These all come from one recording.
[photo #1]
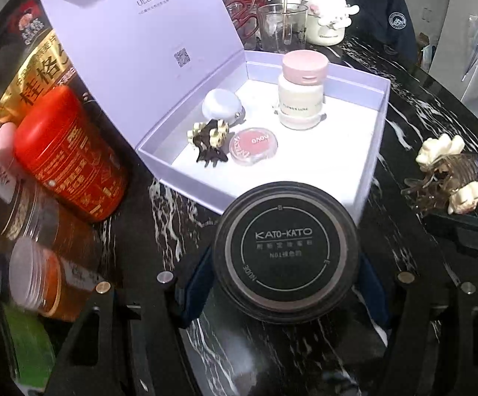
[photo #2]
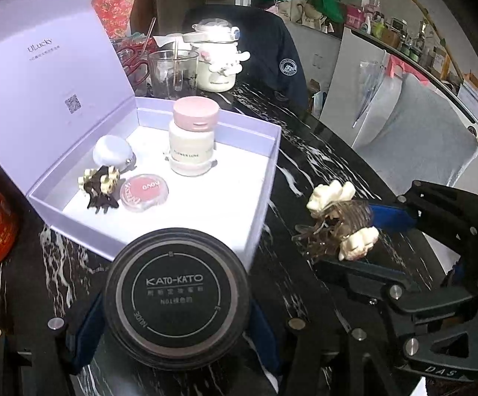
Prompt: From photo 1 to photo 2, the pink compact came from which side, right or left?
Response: right

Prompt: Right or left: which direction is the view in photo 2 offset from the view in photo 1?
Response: right

